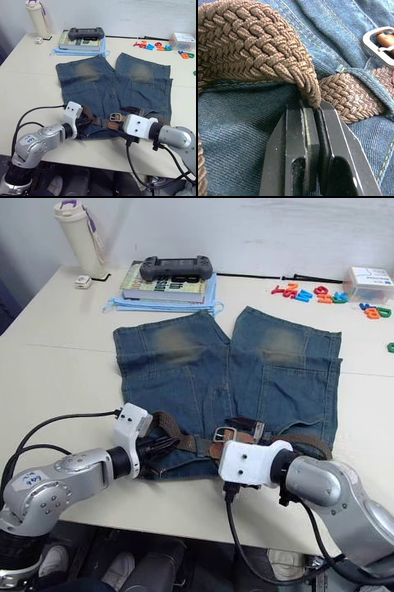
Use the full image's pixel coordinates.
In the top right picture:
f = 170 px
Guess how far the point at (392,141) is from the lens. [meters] Approx. 0.098 m.
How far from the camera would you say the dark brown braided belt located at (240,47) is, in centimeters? Approx. 7.1 cm.
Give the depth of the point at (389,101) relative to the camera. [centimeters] Approx. 10.3 cm.
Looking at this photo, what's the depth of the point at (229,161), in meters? Approx. 0.076 m.
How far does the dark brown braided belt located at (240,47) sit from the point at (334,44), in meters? Approx. 0.078 m.
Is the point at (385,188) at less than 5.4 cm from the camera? No.
